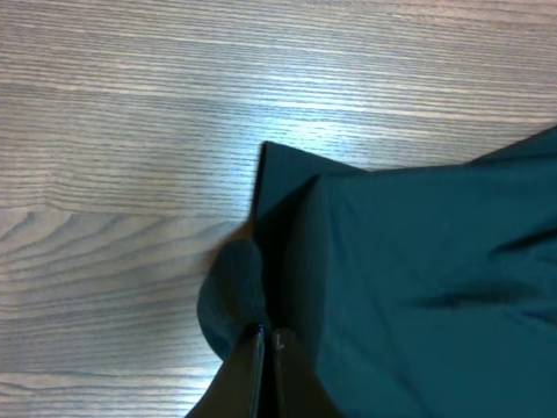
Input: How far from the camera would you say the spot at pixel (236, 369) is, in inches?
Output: It's roughly 2.7 in from the lens.
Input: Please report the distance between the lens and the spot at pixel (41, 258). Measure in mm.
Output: The spot at pixel (41, 258) sits about 274 mm away.
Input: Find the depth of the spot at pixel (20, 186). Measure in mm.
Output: Estimated at 268 mm.
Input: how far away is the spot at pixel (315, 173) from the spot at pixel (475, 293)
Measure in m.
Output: Straight line: 0.171 m.
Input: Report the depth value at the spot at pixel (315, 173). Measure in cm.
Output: About 30.3 cm.
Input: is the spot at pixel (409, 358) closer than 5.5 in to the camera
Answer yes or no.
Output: no
